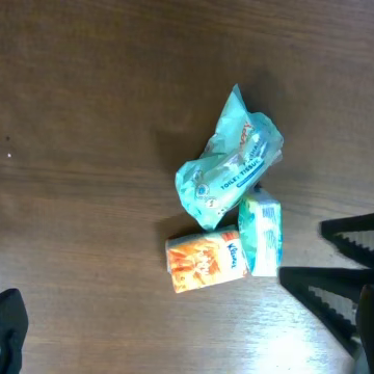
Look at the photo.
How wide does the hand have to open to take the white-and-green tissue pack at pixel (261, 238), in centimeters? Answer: About 4.1 cm.
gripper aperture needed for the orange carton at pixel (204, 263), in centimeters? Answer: About 7.4 cm.
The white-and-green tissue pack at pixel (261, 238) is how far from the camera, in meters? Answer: About 0.305 m from the camera.
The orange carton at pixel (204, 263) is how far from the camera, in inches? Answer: About 13.1 in.
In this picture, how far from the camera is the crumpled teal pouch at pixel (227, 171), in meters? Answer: Close to 0.294 m.
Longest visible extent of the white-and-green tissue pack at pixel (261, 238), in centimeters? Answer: 8.5 cm or so.
